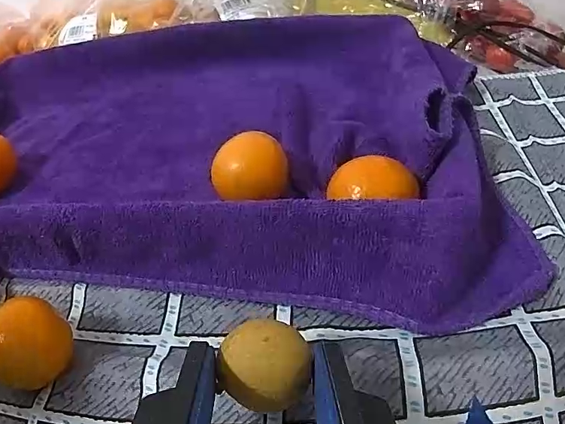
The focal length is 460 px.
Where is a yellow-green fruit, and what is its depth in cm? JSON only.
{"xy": [261, 356], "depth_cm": 11.2}
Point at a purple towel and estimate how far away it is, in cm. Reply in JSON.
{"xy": [115, 128], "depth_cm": 27.4}
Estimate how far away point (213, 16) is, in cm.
33.9
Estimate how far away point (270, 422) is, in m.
0.132
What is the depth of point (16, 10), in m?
0.436
